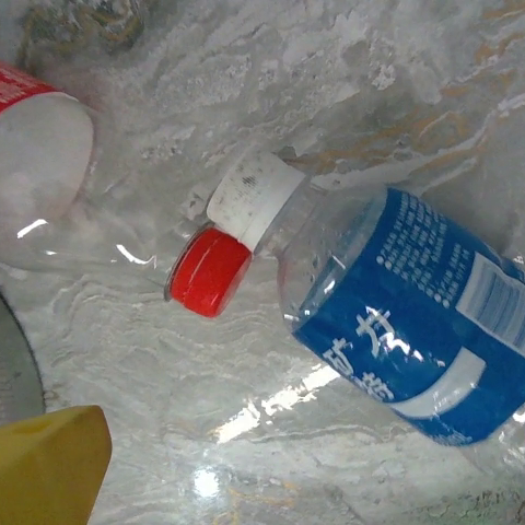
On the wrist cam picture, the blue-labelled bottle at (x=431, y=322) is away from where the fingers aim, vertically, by 0.6 centimetres up.
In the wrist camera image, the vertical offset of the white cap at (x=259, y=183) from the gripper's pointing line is 3.8 centimetres up.
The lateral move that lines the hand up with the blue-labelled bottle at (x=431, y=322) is 3.1 centimetres to the right.
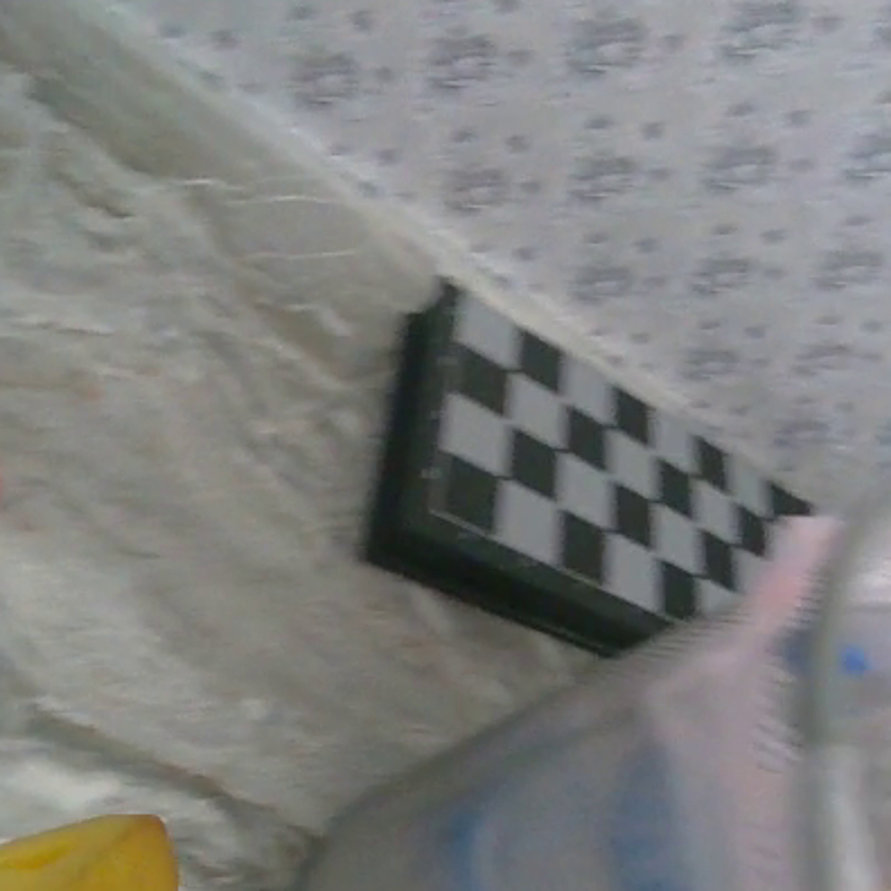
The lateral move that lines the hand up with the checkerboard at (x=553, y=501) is 0.6 centimetres to the right.
